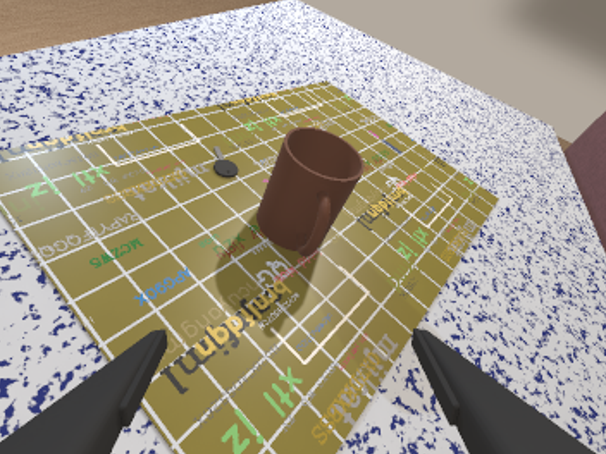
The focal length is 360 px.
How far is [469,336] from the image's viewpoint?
0.37 meters

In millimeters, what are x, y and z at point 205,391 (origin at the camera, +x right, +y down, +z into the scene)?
(-66, 111, 251)

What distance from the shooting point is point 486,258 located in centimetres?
47.2

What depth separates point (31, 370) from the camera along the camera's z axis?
0.23 meters

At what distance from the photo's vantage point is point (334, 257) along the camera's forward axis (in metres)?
0.38

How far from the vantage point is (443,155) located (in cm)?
64.2

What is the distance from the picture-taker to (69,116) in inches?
15.14

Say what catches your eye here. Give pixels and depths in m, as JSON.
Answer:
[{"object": "key", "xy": [224, 165], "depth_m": 0.409}, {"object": "mug", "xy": [303, 188], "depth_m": 0.307}]

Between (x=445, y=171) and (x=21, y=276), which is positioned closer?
(x=21, y=276)

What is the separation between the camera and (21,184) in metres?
0.30

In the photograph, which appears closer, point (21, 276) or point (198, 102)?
point (21, 276)

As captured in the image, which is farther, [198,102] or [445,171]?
[445,171]

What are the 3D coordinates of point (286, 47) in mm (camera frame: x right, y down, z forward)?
(-35, -394, 753)

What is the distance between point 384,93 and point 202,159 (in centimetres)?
50.1

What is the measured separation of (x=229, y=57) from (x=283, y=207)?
16.81 inches

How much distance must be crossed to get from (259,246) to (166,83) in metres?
0.31

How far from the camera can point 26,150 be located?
1.085 ft

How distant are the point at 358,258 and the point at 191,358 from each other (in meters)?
0.20
